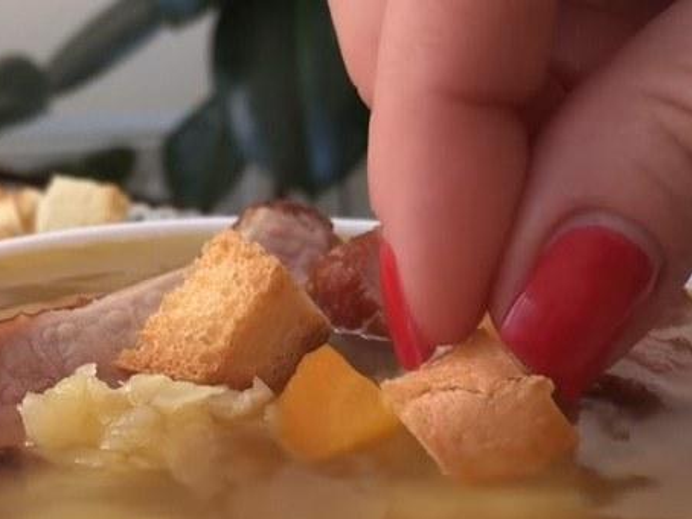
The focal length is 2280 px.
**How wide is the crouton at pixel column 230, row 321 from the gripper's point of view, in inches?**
0.6 inches

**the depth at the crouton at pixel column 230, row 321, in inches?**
9.2 inches

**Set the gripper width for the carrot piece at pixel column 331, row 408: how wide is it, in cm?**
1.3 centimetres

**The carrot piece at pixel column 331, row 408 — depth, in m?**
0.229 metres

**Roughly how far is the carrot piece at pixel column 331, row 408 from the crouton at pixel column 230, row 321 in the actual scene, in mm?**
15 millimetres

